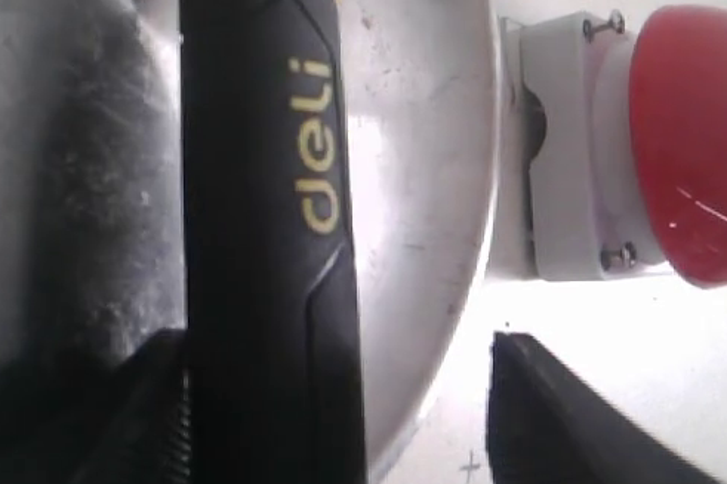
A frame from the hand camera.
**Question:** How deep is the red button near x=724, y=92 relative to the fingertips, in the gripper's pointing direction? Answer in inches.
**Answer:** 3.9 inches

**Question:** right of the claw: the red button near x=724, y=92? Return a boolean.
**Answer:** True

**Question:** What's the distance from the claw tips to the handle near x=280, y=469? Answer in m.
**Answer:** 0.031 metres

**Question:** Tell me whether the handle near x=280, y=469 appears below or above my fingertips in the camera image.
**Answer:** Below

